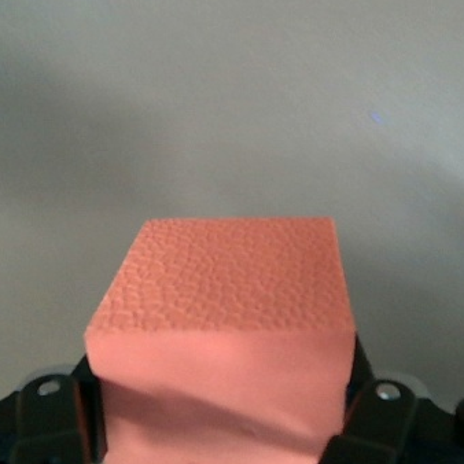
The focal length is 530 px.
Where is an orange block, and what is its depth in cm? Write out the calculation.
Position in the image: (221, 331)
Edges: (87, 348), (353, 348)
Size in pixels = 353 - 87 = 266 px
Actual size: about 5.9 cm
Depth = focal length * actual size / size in pixels = 530 * 5.9 / 266 = 11.8 cm
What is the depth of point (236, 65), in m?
0.312
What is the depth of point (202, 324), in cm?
11.7
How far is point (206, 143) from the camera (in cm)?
31.9
